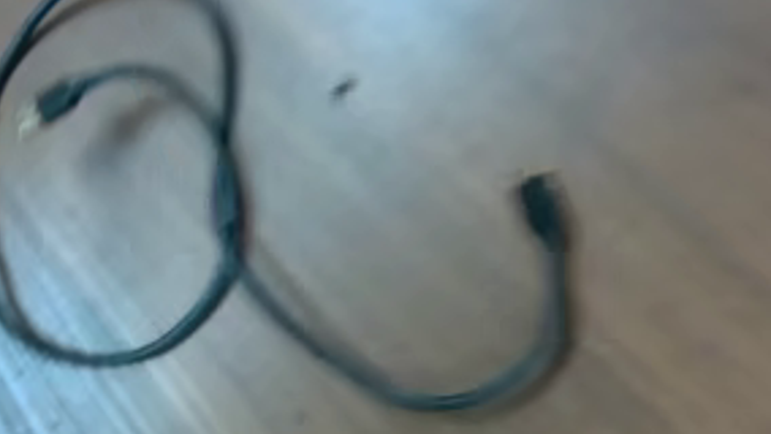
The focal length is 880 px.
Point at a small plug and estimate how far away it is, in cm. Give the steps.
Location: (536, 193)
Endpoints: (532, 175), (553, 248)
Apparent size = √((553 − 532)² + (248 − 175)²) = 76 px
Actual size ≈ 2.9 cm
Depth = focal length × actual size ÷ apparent size = 880 × 2.9 ÷ 76 = 33.6 cm
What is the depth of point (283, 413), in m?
0.375
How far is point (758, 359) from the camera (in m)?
0.303
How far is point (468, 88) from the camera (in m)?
0.346
